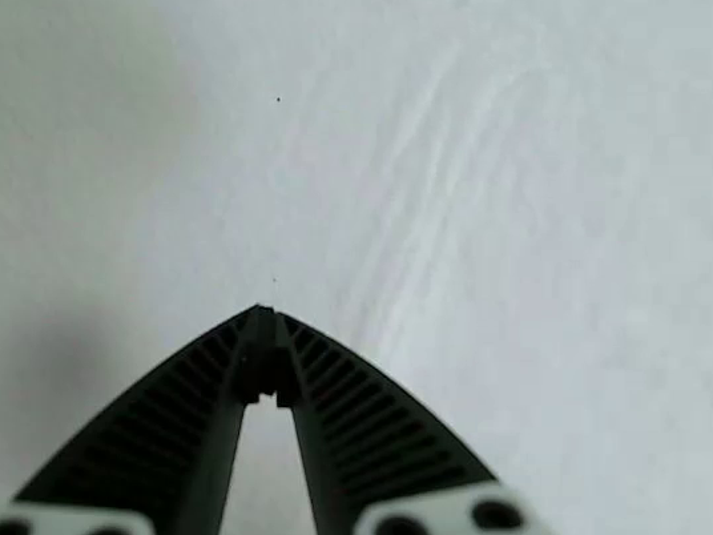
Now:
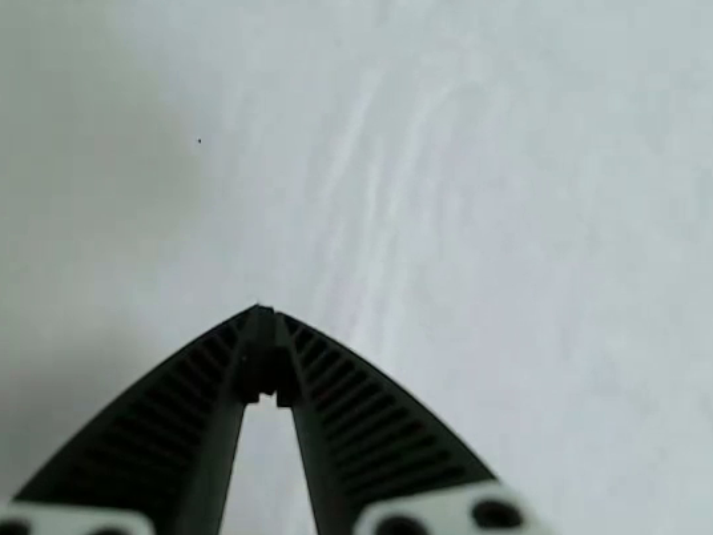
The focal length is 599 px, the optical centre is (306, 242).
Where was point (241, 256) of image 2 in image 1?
[300, 214]
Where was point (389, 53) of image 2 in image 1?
[463, 35]
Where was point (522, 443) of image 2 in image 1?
[544, 413]
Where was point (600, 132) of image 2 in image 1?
[654, 131]
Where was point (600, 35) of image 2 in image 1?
[665, 39]
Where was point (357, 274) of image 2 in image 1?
[408, 242]
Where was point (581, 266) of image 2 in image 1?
[620, 256]
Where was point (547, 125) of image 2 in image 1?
[605, 120]
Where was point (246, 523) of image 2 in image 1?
[278, 462]
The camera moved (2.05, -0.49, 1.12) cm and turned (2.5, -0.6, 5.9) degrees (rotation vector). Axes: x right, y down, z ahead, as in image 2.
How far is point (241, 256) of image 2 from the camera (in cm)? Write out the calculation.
Same point in image 1: (300, 214)
Lens distortion: small
With the camera's turn undone = (300, 214) rotated by (-2.5, 0.6, -5.9) degrees = (305, 241)
Parallax in x = 305 - 241 = 64 px
Pixels from centre = 305 - 306 = -1 px
Depth = (focal length * move right - pixels from centre * move ahead) / parallax = (599 * 2.05 - (-1) * 1.12) / 64 = (1227.95 - (-1.12)) / 64 = 1229.07 / 64 = 19.2 cm
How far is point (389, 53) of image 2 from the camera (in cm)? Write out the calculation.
Same point in image 1: (463, 35)
Lens distortion: small
With the camera's turn undone = (463, 35) rotated by (-2.5, 0.6, -5.9) degrees = (447, 48)
Parallax in x = 447 - 389 = 58 px
Pixels from centre = 447 - 306 = 141 px
Depth = (focal length * move right - pixels from centre * move ahead) / parallax = (599 * 2.05 - 141 * 1.12) / 58 = (1227.95 - 157.92) / 58 = 1070.03 / 58 = 18.4 cm
